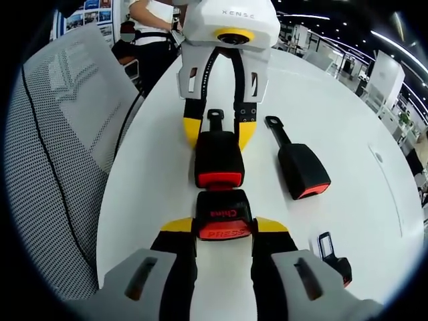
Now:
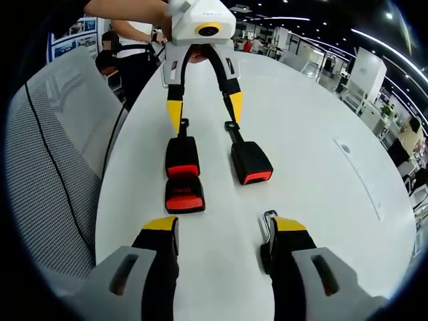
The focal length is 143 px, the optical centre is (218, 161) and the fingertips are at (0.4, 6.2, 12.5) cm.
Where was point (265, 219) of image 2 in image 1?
[319, 243]
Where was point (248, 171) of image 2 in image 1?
[307, 184]
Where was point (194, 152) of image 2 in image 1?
[237, 155]
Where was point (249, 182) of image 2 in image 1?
[303, 196]
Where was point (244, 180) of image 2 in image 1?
[299, 195]
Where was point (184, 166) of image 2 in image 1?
[223, 173]
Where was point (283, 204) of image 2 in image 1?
[333, 222]
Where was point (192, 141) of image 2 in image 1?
[233, 139]
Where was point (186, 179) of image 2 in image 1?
[229, 195]
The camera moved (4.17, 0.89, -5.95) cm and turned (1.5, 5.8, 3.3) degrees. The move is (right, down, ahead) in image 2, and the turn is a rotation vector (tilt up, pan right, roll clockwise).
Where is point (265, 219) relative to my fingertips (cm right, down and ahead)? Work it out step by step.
In image 1: (319, 243)
Lens distortion: too large to triangulate
Estimated depth ~ 18.3 cm
Right of the camera ~ 6.7 cm
Down from the camera ~ 8.3 cm
Offset = (right, down, depth) - fingertips = (6.7, 8.3, 18.3) - (0.4, 6.2, 12.5) = (6.3, 2.1, 5.8) cm
Would the fingertips close on that exact spot? no
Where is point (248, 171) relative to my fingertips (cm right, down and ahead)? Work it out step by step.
In image 1: (307, 184)
Lens distortion: too large to triangulate
Estimated depth ~ 20.0 cm
Right of the camera = (x - centre x) * depth / focal length = (248 - 218) * 20.0 / 143 = 4.2 cm
Down from the camera = (y - centre y) * depth / focal length = (171 - 161) * 20.0 / 143 = 1.4 cm
Offset = (right, down, depth) - fingertips = (4.2, 1.4, 20.0) - (0.4, 6.2, 12.5) = (3.8, -4.8, 7.5) cm
Would the fingertips close on that exact spot? no
